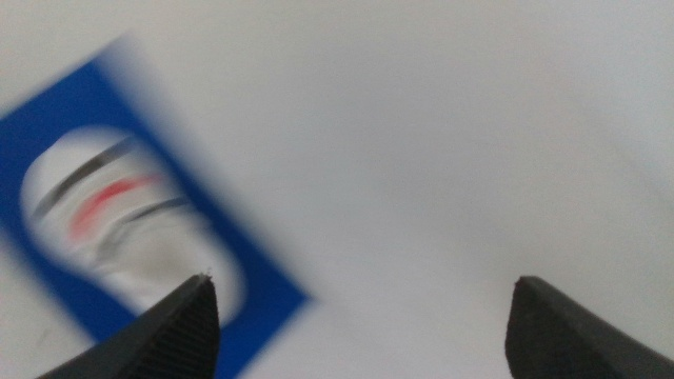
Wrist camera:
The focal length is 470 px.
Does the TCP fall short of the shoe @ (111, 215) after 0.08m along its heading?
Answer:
yes
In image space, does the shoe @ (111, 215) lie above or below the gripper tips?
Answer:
above
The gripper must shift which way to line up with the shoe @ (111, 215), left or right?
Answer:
left
